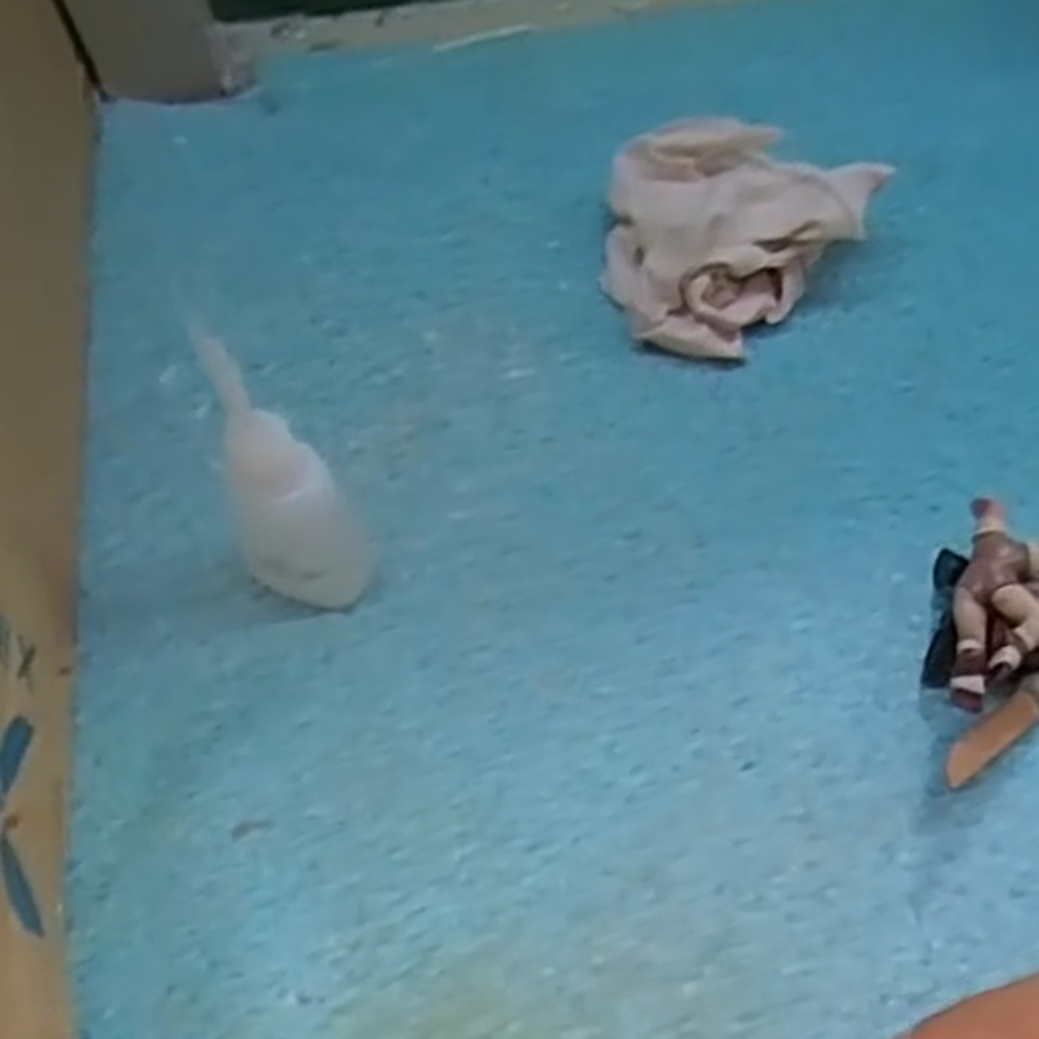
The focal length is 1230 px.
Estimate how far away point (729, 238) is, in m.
0.36
